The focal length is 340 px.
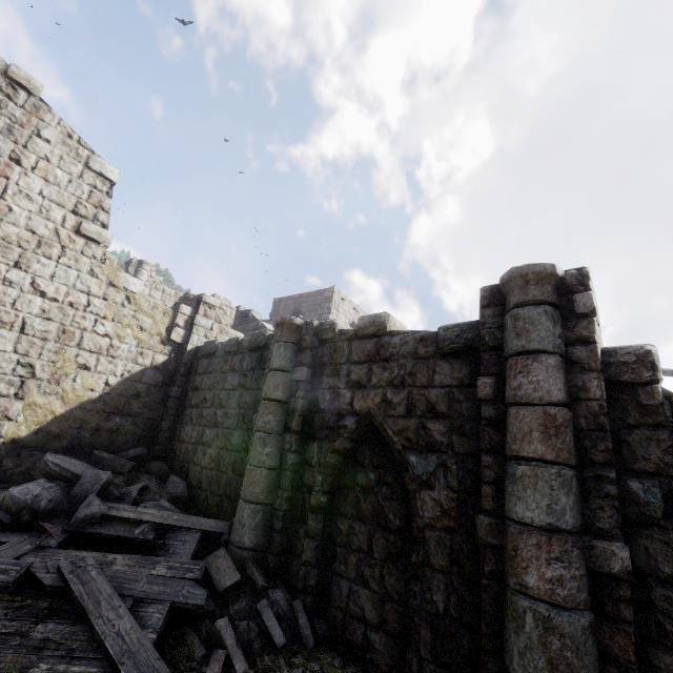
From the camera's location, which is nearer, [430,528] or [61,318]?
[430,528]

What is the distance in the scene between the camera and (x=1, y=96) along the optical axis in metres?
7.92

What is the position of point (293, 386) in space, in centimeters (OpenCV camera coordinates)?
(-86, 100, 677)

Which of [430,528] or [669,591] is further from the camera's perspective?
[430,528]

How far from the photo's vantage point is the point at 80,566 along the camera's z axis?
471 cm

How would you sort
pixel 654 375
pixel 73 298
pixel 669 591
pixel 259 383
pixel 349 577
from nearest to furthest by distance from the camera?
pixel 669 591 < pixel 654 375 < pixel 349 577 < pixel 259 383 < pixel 73 298

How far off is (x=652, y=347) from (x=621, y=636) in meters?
2.79

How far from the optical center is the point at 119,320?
9305 millimetres

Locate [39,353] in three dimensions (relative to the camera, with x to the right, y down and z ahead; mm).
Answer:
(-7004, 409, 7934)

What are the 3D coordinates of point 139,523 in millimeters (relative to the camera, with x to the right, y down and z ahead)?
(-3557, 3367, 6070)

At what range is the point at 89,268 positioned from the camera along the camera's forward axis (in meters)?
8.91

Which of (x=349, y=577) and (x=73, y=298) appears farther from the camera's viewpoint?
(x=73, y=298)

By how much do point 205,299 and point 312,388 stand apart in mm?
6097

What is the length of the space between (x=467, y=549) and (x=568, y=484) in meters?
1.54

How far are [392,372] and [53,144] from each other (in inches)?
405

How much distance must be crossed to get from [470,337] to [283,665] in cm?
510

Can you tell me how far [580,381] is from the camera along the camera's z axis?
3.81 m

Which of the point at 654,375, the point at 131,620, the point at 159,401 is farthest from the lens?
the point at 159,401

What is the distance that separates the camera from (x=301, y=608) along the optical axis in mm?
5164

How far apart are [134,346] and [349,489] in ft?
24.3

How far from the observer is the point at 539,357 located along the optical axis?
154 inches

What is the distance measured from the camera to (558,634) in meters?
3.01

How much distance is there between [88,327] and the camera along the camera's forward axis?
874cm
